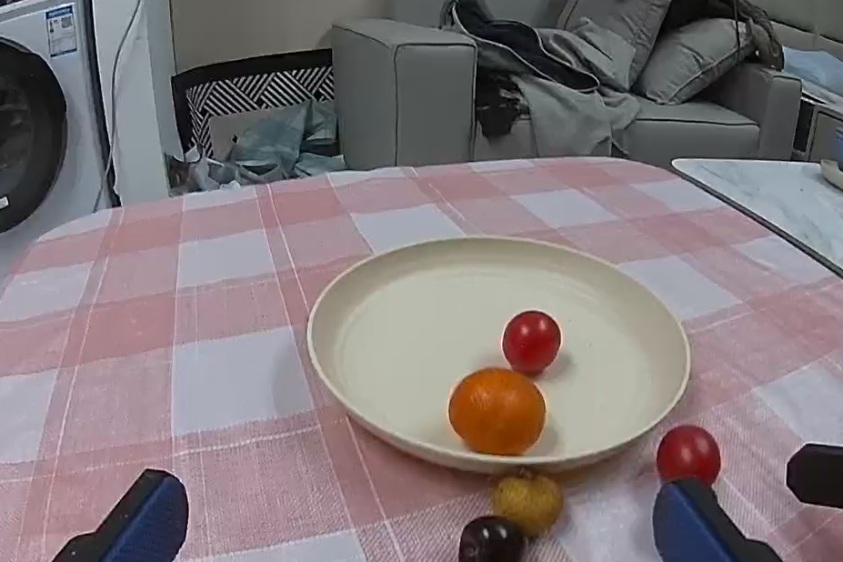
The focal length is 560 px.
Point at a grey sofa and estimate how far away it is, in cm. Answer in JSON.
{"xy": [406, 95], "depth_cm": 139.1}
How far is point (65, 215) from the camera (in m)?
1.395
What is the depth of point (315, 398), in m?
0.326
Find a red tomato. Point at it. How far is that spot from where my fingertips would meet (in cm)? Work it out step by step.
Where the fingertips would meet: at (419, 462), depth ≈ 13.1 cm
Red tomato: at (532, 340), depth ≈ 32.4 cm
Forward = object depth - fingertip depth = 32.4 - 13.1 = 19.3 cm
Right of the fingertips ≈ 6.6 cm
Down from the fingertips ≈ -2.1 cm
Straight-line distance = √(forward² + right² + down²) = √(19.3² + 6.6² + (-2.1)²) = 20.5 cm
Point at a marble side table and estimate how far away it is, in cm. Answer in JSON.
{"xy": [798, 208], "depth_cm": 93.3}
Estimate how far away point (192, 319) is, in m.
0.395
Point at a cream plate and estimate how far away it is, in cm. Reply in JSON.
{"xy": [344, 326], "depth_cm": 36.4}
